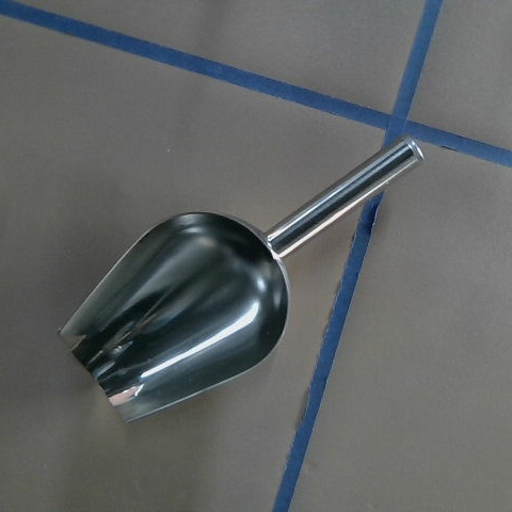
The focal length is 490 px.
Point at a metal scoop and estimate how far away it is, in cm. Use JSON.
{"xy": [188, 312], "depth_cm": 28.7}
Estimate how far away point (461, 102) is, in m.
0.313
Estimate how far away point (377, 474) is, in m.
0.322
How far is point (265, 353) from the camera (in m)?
0.282
